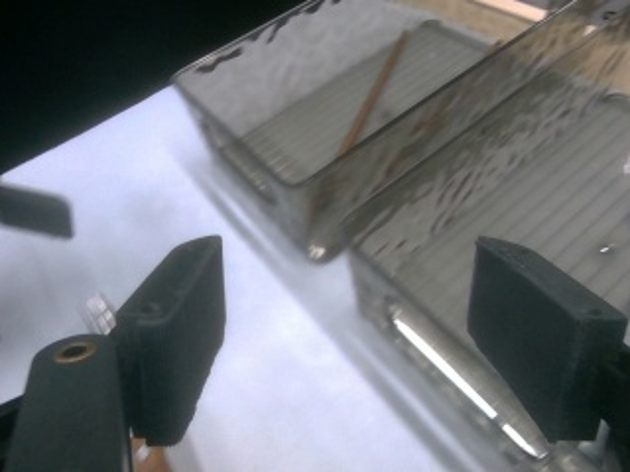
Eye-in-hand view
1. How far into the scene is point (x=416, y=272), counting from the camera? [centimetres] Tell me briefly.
Depth: 26.0 centimeters.
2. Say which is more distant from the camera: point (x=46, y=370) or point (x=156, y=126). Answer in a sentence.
Point (x=156, y=126) is further.
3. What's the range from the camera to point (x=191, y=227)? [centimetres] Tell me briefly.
Around 31.3 centimeters.
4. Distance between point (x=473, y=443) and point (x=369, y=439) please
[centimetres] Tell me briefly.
About 4.9 centimeters, straight-line.
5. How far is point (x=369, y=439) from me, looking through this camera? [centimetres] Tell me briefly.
About 21.3 centimeters.
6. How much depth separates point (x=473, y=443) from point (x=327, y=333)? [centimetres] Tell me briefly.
By about 4.4 centimeters.
